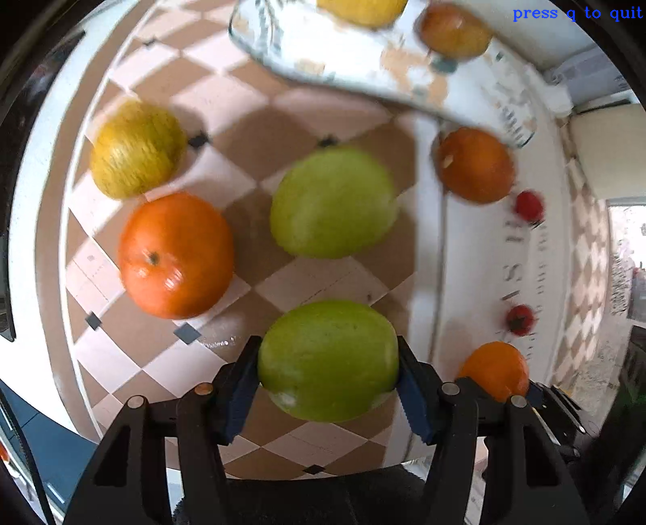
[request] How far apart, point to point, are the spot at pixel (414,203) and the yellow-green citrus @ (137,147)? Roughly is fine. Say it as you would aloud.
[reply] seventeen centimetres
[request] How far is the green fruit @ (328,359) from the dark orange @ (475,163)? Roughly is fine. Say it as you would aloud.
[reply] twelve centimetres
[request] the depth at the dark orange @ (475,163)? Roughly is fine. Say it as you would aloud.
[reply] eleven centimetres
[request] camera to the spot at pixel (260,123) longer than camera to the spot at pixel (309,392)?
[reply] yep
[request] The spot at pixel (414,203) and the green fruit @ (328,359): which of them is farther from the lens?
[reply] the spot at pixel (414,203)
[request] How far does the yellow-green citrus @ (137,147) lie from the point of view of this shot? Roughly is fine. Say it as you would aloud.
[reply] eight centimetres
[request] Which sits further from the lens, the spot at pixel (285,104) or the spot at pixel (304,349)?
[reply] the spot at pixel (285,104)
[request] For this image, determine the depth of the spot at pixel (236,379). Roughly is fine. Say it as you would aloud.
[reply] eight centimetres
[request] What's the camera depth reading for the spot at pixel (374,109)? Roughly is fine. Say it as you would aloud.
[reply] fourteen centimetres
